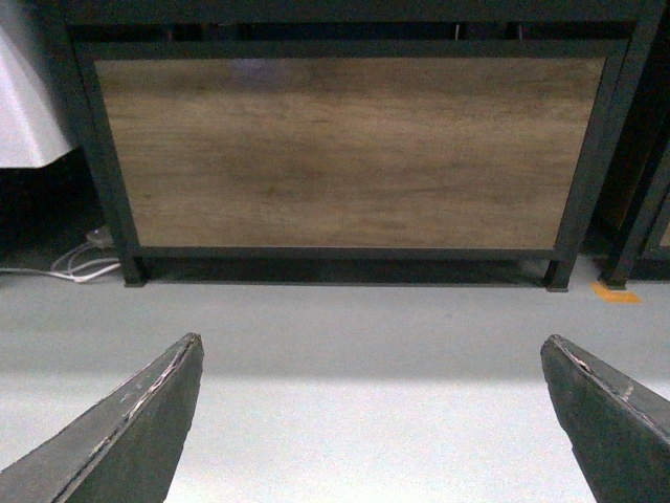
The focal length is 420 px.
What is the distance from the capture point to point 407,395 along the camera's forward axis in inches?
29.04

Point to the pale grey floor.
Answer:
(345, 326)

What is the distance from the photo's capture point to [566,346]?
0.091 metres

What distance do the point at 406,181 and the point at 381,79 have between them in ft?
0.671

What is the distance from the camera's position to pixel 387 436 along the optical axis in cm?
66.9

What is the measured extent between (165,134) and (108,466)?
0.846m

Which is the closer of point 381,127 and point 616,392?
point 616,392

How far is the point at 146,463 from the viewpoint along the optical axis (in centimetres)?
7.5

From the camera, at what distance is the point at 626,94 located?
2.480 feet

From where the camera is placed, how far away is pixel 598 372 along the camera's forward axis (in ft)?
0.269

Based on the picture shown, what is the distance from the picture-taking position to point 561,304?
947mm

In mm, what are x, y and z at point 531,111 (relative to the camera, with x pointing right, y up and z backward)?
(365, 269, -770)

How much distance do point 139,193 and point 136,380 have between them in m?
0.900

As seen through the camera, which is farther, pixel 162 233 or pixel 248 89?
pixel 162 233

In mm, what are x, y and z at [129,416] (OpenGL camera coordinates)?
(-35, -27, -71)

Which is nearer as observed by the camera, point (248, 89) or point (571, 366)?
point (571, 366)

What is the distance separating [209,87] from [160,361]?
0.778 metres

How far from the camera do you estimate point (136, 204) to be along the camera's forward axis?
89.7 cm
